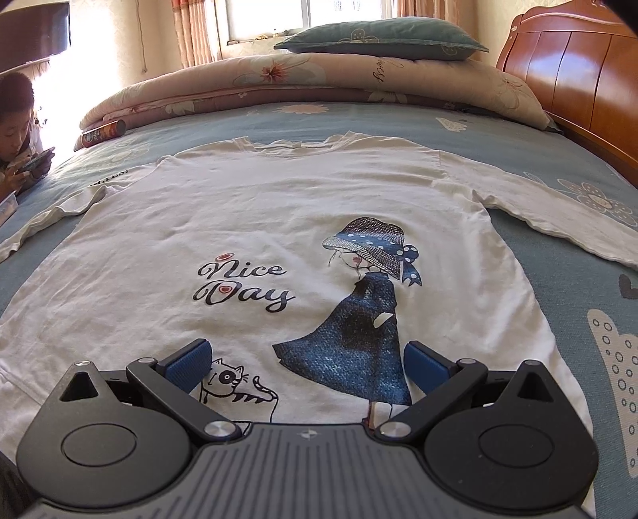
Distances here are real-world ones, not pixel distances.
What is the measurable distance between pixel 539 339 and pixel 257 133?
542 millimetres

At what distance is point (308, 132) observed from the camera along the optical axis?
495 mm

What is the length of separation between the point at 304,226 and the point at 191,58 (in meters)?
2.728

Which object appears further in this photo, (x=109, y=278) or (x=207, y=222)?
(x=207, y=222)

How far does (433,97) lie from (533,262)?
0.790 m

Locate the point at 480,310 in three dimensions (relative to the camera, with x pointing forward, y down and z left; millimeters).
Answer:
(162, 23, -107)

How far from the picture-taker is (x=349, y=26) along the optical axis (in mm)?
759

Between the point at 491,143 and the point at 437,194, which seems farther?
the point at 491,143

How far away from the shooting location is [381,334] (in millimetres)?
158

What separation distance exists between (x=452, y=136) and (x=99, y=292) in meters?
0.583

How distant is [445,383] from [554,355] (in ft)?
0.388

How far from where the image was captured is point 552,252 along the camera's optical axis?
0.653 feet

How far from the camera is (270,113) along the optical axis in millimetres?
689

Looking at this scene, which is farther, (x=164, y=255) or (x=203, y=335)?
(x=164, y=255)

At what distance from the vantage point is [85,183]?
45.3cm

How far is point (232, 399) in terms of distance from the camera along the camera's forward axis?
0.134 m

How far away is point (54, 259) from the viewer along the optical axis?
24.0 cm

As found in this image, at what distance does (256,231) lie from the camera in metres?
0.246

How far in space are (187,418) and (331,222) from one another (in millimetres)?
208

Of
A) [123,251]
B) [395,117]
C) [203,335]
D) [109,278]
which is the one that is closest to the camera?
[203,335]

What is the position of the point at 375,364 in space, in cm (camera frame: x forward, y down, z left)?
(14.5, 4.6, -3.4)

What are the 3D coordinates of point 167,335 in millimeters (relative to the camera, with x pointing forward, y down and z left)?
(165, 37, 86)

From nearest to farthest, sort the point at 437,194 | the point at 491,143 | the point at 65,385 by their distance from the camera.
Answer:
1. the point at 65,385
2. the point at 437,194
3. the point at 491,143
